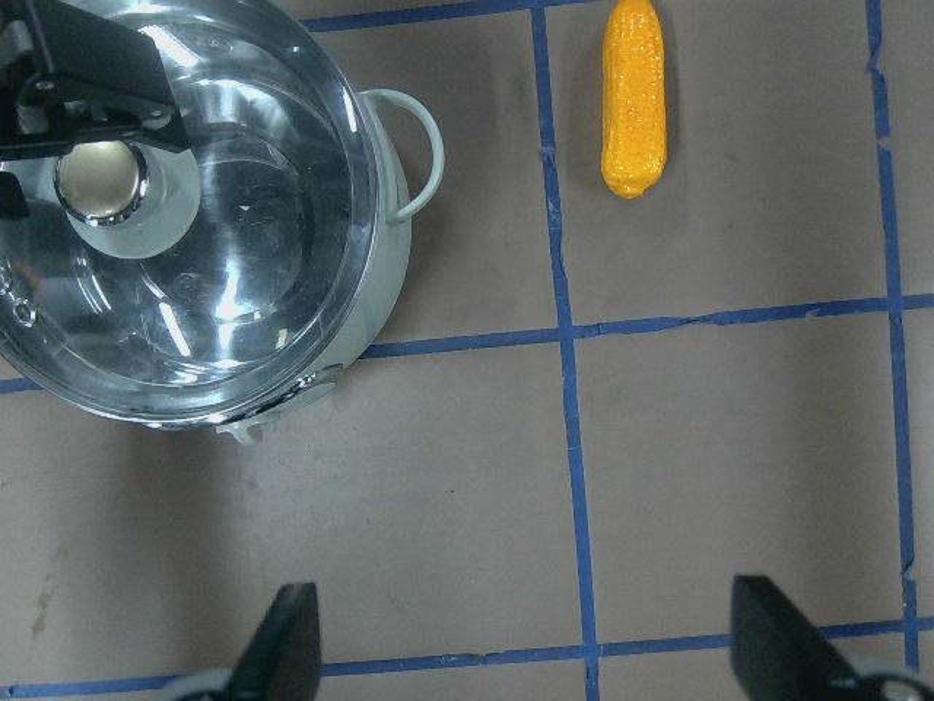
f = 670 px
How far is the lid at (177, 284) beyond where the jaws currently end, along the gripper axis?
Estimated 0.282 meters.
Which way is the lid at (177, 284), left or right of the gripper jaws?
Easy: left.
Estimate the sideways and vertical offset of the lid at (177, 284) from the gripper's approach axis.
The gripper should go 0.201 meters left and 0.075 meters up.
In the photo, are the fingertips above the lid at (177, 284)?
No.
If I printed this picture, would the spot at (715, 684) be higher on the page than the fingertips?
No.
